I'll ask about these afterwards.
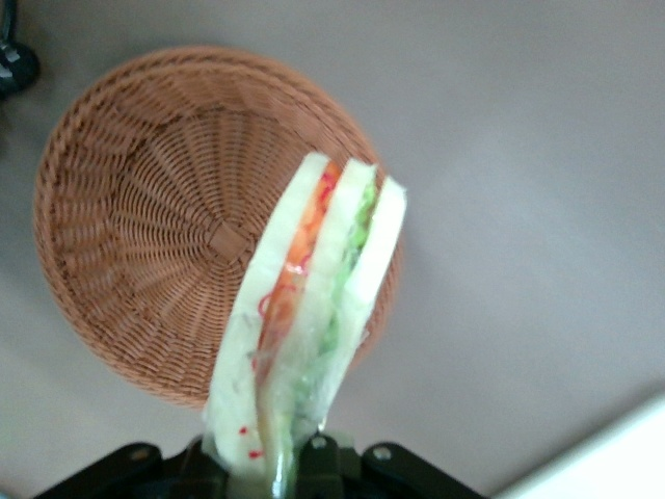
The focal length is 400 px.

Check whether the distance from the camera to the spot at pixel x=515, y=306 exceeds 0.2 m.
yes

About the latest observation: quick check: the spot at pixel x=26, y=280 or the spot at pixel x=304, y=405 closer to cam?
spot at pixel x=304, y=405

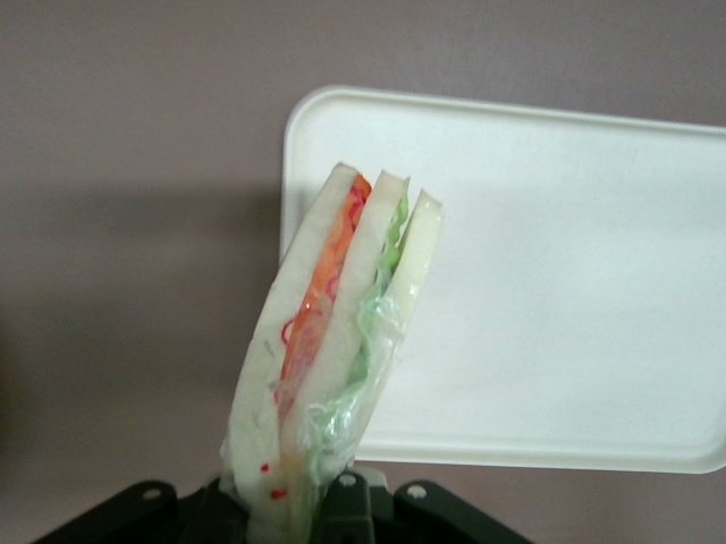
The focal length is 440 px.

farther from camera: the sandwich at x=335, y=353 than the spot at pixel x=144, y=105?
no

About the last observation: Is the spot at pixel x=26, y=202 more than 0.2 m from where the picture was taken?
yes

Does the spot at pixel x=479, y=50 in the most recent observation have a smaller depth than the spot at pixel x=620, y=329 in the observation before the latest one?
yes

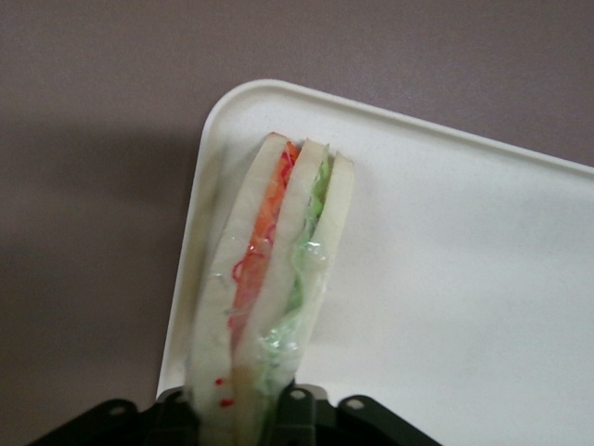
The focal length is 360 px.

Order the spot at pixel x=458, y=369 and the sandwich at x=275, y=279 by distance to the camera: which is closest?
sandwich at x=275, y=279

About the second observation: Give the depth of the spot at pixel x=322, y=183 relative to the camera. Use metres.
0.295

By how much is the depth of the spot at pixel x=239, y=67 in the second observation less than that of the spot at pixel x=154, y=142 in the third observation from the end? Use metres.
0.061

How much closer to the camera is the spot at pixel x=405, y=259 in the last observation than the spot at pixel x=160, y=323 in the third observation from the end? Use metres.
0.167

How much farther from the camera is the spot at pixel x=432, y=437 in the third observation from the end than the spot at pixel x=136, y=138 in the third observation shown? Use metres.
0.214

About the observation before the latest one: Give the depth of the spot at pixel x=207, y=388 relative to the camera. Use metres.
0.335

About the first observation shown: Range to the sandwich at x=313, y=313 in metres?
0.127

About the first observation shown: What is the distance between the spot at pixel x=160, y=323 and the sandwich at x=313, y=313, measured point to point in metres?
0.305

